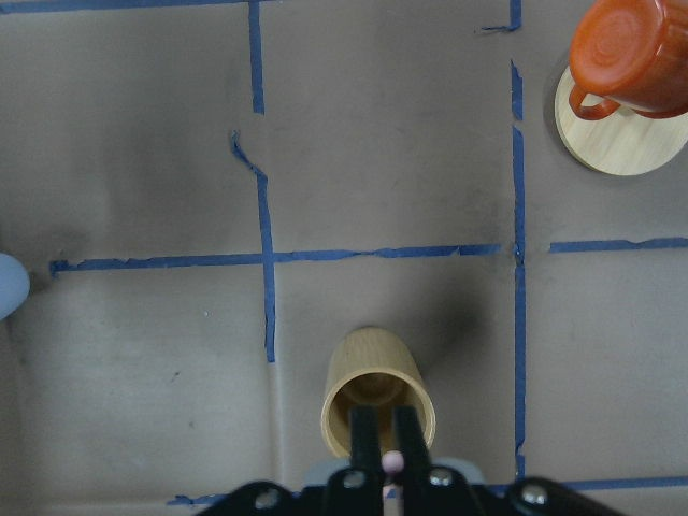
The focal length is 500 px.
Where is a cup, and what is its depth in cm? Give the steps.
Pixel: (373, 370)
Edges: (325, 395), (422, 384)
Apparent size = √((422 − 325)² + (395 − 384)²) = 98 px
Actual size ≈ 6.9 cm
Distance from the camera = focal length × actual size ÷ apparent size = 500 × 6.9 ÷ 98 = 35.2 cm
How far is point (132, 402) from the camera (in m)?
0.481
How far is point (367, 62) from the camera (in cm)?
44.9
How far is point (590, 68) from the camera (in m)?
0.317
